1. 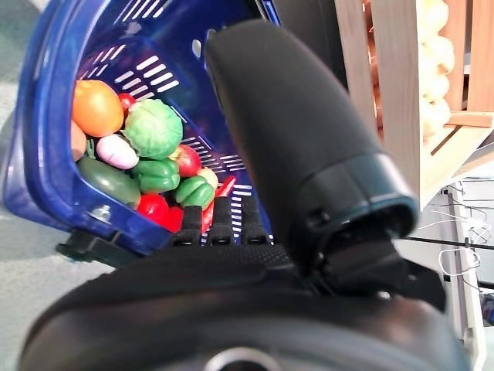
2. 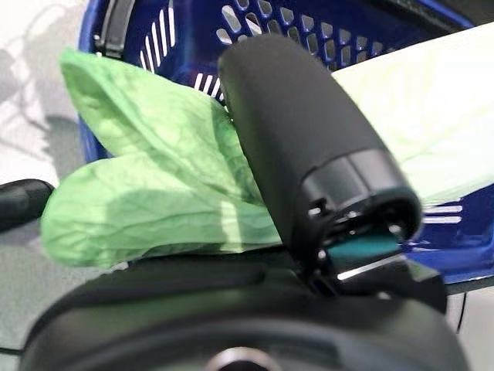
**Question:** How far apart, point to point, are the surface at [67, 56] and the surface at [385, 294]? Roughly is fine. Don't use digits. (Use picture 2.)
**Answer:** Twelve centimetres.

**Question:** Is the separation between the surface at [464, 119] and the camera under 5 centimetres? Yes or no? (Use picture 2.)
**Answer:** No.

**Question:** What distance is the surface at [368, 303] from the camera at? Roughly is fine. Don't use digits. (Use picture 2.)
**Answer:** Five centimetres.

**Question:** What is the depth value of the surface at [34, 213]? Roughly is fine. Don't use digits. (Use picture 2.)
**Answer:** Thirty-six centimetres.

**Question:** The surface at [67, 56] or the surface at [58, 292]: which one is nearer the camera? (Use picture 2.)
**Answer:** The surface at [67, 56].

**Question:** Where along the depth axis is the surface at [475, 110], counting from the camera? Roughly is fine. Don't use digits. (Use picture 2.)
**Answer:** Nine centimetres.

